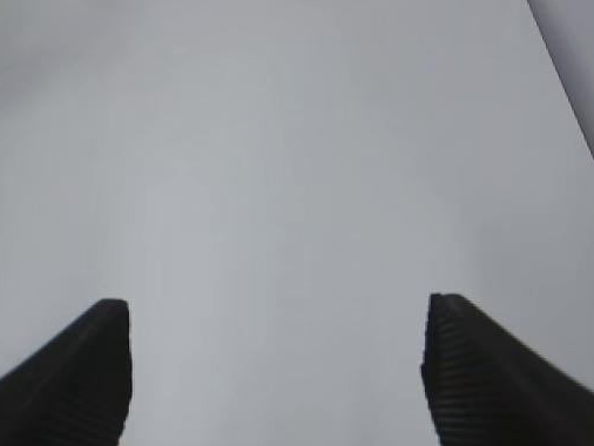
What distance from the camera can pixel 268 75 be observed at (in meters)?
0.513

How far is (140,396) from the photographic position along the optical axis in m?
0.338

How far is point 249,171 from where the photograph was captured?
17.54 inches

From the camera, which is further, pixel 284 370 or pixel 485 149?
pixel 485 149

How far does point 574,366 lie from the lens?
0.381 metres

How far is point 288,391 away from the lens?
34.9cm

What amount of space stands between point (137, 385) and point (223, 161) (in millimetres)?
184

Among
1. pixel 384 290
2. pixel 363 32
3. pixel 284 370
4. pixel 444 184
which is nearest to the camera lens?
pixel 284 370

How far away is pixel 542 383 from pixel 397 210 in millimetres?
358

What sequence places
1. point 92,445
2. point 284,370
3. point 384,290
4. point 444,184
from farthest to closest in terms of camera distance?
point 444,184 → point 384,290 → point 284,370 → point 92,445

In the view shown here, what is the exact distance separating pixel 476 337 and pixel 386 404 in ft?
0.887

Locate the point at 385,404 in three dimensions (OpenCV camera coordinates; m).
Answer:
(0.054, 0.110, 0.351)

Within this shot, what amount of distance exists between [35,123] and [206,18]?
194mm

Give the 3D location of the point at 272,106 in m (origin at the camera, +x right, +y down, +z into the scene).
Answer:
(-0.021, -0.100, 0.490)

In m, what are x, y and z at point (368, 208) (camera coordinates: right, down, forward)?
(0.054, -0.011, 0.437)

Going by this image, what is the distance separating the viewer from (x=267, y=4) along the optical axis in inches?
22.60

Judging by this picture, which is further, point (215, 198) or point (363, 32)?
point (363, 32)

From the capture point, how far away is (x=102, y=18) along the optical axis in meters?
0.533

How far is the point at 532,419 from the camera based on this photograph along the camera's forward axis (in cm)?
7.7

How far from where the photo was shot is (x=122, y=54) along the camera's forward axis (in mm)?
507

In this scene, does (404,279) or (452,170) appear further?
(452,170)

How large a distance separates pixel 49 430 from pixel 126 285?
307 millimetres

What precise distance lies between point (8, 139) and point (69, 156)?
50 millimetres
